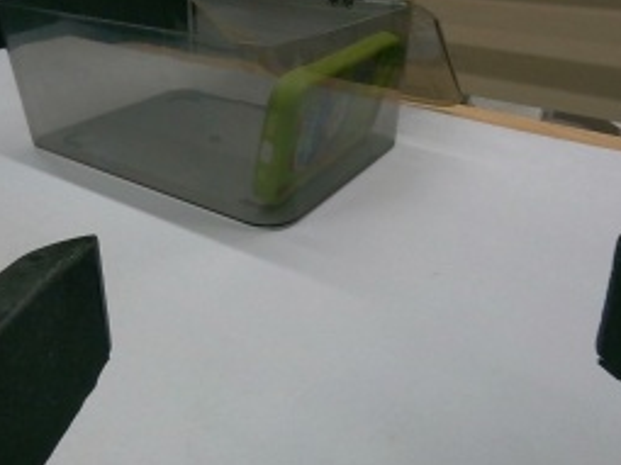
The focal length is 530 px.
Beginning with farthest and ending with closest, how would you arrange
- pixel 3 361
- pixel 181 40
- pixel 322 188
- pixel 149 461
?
pixel 322 188
pixel 181 40
pixel 149 461
pixel 3 361

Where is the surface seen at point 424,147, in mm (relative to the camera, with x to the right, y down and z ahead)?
(84, -63, 389)

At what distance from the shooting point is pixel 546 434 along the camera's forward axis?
0.180 m

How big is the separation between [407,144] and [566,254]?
153 millimetres

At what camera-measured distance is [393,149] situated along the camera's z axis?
1.265 ft

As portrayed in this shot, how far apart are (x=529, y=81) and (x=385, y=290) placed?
1.320m

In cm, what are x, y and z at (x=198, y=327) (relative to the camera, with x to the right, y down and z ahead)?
(-4.7, 3.9, 22.0)

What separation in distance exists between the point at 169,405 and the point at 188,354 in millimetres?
25

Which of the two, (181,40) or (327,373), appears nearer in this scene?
(327,373)

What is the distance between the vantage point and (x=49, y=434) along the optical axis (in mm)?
75

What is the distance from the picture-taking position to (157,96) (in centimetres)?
28.0

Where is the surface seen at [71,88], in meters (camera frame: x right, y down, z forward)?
(-0.145, -0.088, 0.317)

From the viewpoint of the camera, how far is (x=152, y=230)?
0.283 metres

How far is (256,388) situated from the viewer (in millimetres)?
194

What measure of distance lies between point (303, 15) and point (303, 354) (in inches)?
11.26

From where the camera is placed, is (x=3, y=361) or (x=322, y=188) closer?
(x=3, y=361)

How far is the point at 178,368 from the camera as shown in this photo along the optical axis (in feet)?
0.659

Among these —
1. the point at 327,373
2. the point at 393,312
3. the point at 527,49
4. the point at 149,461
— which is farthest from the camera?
the point at 527,49

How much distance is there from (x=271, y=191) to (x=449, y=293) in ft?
0.334

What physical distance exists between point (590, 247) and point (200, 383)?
21.2 cm

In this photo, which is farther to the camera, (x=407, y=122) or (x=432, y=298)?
(x=407, y=122)

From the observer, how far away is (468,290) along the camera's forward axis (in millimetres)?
246

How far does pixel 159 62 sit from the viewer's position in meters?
0.268
